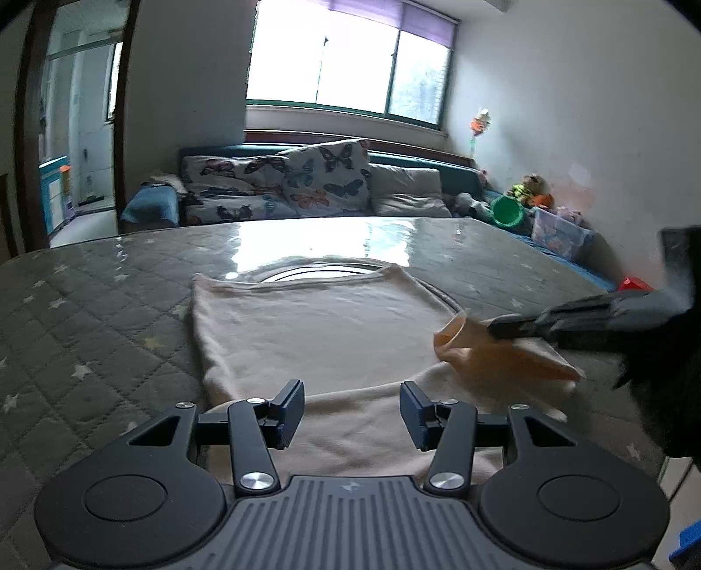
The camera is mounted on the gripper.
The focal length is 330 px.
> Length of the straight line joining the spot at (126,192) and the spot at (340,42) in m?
2.22
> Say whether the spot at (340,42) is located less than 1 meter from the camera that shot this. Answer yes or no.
no
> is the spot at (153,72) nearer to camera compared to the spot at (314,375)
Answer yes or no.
no
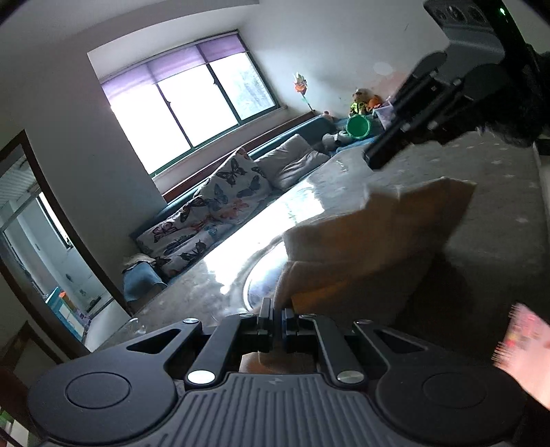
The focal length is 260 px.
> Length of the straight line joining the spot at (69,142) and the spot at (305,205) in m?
2.09
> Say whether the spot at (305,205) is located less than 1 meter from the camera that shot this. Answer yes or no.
yes
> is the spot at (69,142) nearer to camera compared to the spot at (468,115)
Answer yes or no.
no
